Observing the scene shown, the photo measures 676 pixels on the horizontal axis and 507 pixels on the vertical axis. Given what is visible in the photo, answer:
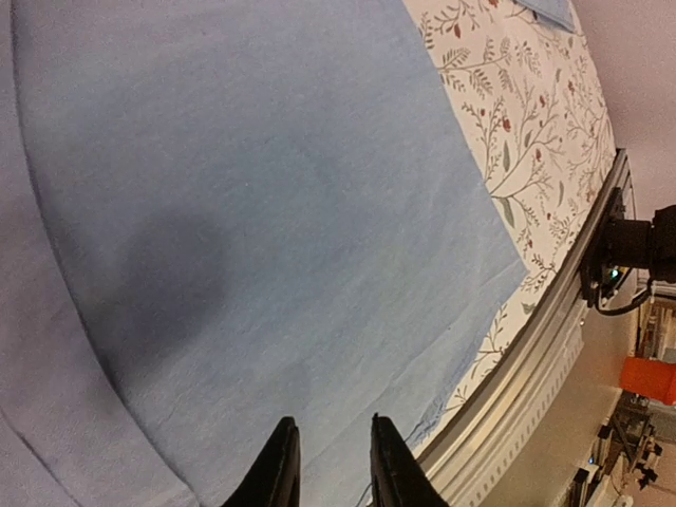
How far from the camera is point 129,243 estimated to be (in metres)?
0.119

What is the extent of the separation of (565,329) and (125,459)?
0.400 metres

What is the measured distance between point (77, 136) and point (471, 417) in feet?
0.987

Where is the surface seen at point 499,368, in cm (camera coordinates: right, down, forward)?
(13.3, 9.6, 26.0)

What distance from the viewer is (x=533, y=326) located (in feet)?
0.941

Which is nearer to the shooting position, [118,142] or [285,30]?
[118,142]

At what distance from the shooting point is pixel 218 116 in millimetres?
134

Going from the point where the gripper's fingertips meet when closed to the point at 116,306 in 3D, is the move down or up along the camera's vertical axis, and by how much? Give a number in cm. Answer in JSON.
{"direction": "up", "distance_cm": 3.0}

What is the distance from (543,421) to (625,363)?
1.557ft

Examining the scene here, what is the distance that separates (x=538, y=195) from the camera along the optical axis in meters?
0.273

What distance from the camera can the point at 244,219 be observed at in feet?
0.475

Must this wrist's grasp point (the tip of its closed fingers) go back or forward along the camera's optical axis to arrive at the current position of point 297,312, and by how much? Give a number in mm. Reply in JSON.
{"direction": "forward", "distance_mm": 68}

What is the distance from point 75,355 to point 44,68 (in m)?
0.111

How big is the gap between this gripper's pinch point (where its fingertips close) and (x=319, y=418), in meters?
0.086

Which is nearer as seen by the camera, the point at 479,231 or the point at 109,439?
the point at 109,439

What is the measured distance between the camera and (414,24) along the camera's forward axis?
0.615ft

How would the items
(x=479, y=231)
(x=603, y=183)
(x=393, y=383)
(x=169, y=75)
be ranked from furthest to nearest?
(x=603, y=183) → (x=479, y=231) → (x=393, y=383) → (x=169, y=75)

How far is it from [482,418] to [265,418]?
191 millimetres

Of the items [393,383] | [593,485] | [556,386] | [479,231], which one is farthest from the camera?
[593,485]

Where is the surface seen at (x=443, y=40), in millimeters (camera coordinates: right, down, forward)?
(71, -136, 201)

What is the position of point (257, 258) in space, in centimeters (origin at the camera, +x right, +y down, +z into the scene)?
(-3.3, 0.4, 14.9)

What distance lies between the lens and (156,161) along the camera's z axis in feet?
0.402

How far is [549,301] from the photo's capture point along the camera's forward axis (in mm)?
301

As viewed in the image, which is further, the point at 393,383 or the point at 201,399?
the point at 393,383

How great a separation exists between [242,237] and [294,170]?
0.037 meters

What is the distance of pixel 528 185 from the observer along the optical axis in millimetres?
263

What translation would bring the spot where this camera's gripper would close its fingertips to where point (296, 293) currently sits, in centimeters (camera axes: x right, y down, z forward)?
(-1.8, -3.2, 6.7)
